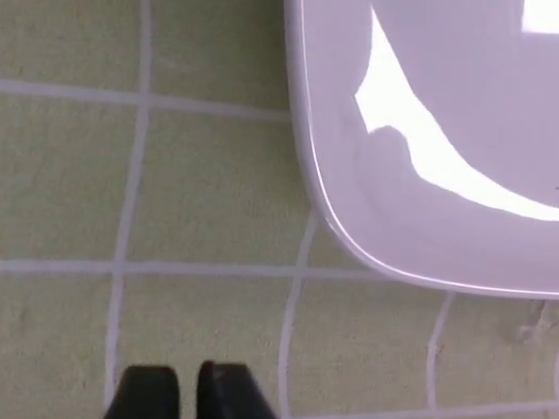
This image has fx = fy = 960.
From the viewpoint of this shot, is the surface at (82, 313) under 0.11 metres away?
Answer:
no
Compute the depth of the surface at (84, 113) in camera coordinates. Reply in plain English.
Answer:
0.212 metres from the camera.
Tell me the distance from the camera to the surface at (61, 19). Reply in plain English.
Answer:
The depth is 0.206 metres.
